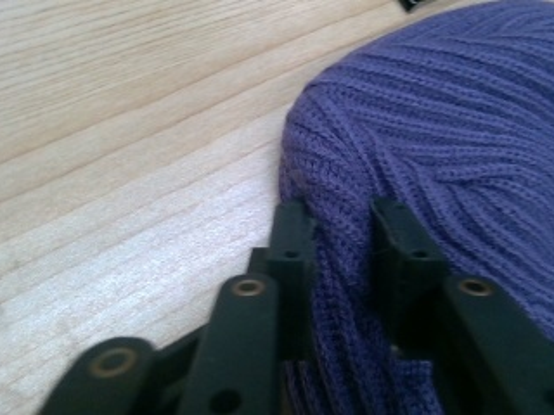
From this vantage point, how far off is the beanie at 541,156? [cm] 11.2 centimetres
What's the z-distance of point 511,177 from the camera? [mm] 103 millimetres
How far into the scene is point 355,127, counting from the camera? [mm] 105 millimetres
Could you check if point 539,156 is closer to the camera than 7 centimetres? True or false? false
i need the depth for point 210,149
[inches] 4.8 inches
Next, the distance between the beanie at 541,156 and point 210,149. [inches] 4.1 inches
